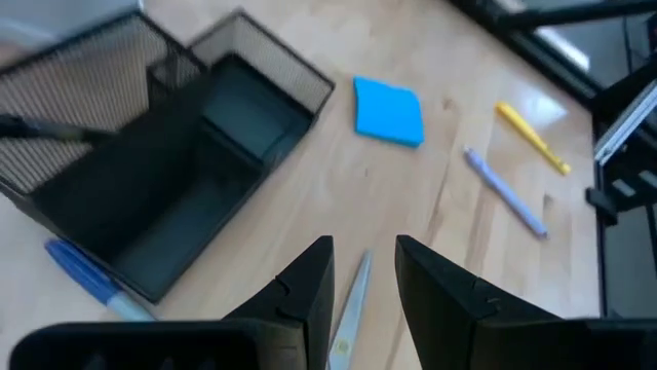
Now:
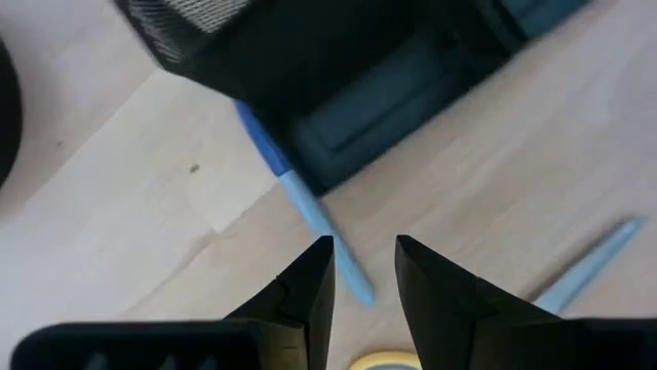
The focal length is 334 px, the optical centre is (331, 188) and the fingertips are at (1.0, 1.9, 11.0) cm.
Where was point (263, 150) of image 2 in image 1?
[81, 280]
